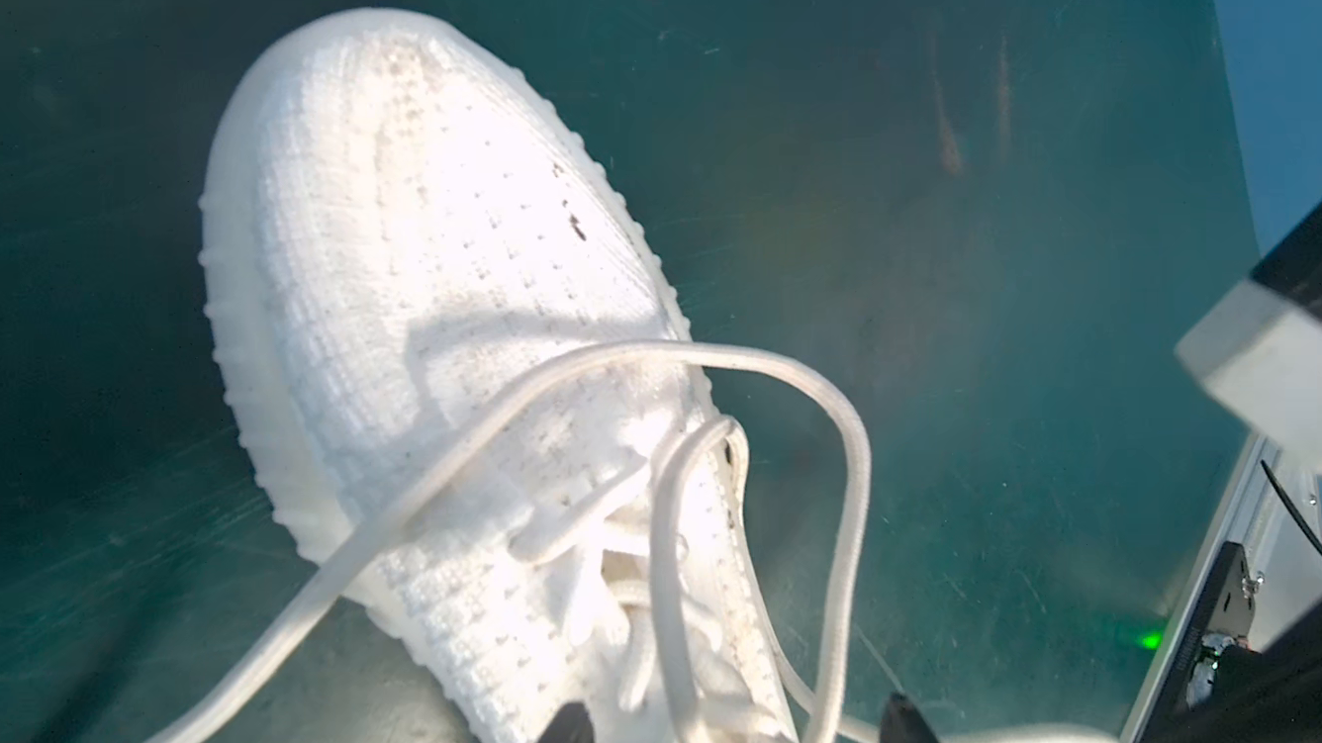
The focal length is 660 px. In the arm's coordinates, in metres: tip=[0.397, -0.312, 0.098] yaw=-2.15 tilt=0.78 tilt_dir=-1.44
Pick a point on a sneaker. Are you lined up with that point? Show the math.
Sneaker: at (426, 248)
Spot straight below the gripper: (591, 623)
Gap right in the picture ≈ -0.028 m
Gap up in the picture ≈ 0.067 m
Picture right, in the arm's axes = (cos(yaw), sin(yaw)) = (cos(-2.15), sin(-2.15)) = (-0.547, -0.837)
Picture up, in the arm's axes = (-sin(yaw), cos(yaw)) = (0.837, -0.547)
Move = gap right × picture right + gap up × picture up = -0.028 × (-0.547, -0.837) + 0.067 × (0.837, -0.547) = (0.071, -0.013) m
Target = tip + move = (0.397, -0.312) + (0.071, -0.013) = (0.468, -0.325) m
Length of the move = √(0.071² + (-0.013)²) = 0.072 m
Lined up (within 0.02 m)? 0.072 ≥ 0.02, so no
